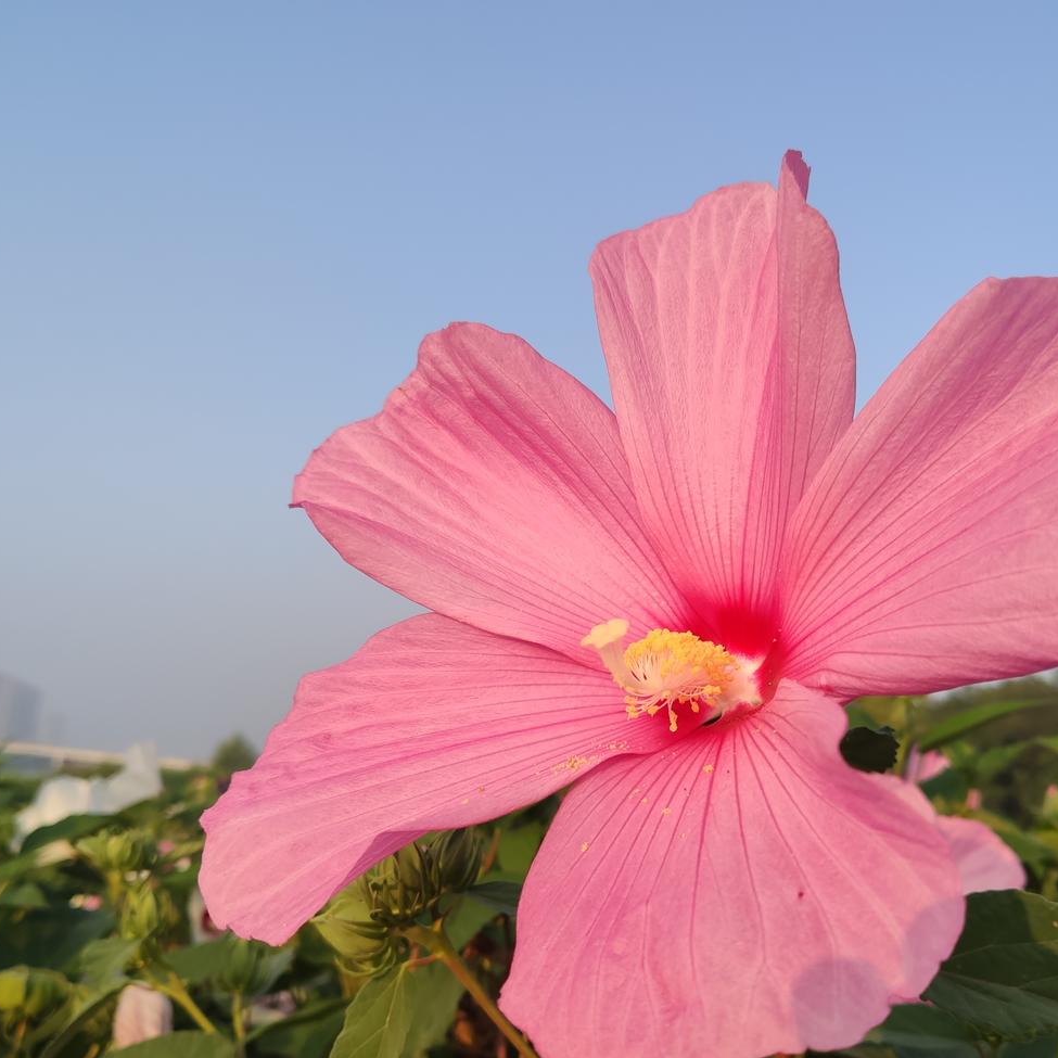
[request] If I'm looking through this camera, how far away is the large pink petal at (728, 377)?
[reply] About 0.278 m
